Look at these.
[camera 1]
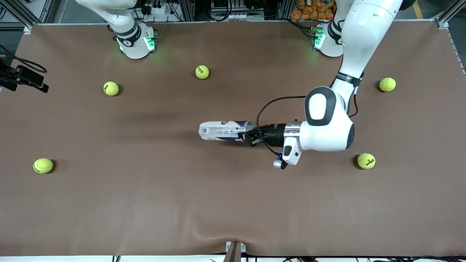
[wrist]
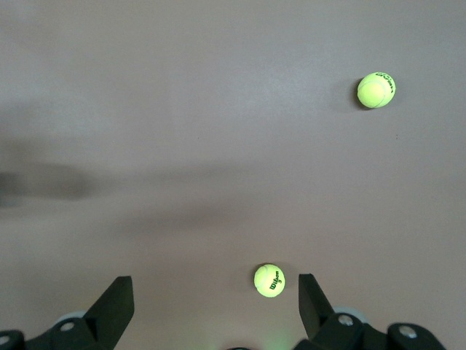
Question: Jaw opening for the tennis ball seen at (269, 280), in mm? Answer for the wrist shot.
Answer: 69 millimetres

